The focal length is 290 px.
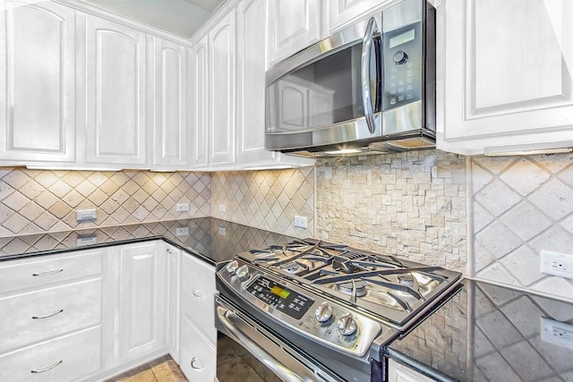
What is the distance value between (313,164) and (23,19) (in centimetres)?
189

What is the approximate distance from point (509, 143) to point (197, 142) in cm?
198

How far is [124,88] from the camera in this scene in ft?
6.63

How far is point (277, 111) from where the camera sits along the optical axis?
138cm

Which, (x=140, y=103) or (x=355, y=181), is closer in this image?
(x=355, y=181)

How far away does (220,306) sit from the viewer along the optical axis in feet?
4.20

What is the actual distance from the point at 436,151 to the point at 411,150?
9 centimetres

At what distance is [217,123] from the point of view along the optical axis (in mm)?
1956

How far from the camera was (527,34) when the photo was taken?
2.29ft

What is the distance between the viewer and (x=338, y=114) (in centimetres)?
108

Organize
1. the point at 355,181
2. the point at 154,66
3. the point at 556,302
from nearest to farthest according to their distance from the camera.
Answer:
1. the point at 556,302
2. the point at 355,181
3. the point at 154,66

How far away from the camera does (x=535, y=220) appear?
964 mm

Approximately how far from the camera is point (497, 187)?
3.40 ft

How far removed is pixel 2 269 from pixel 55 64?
4.03 ft

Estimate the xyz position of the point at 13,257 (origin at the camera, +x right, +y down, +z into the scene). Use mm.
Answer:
(-1419, 345, 1490)

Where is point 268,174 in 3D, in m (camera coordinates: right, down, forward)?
(-0.13, -0.12, 2.06)

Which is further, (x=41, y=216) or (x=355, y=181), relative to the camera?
(x=41, y=216)

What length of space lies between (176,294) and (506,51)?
1.99 metres

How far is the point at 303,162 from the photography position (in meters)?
1.56

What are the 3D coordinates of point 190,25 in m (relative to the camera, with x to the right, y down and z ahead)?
(-0.71, -1.23, 2.12)

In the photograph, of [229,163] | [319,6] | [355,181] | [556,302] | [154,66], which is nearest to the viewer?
[556,302]

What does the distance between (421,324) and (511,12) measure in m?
0.84

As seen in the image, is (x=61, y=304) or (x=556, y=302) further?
(x=61, y=304)
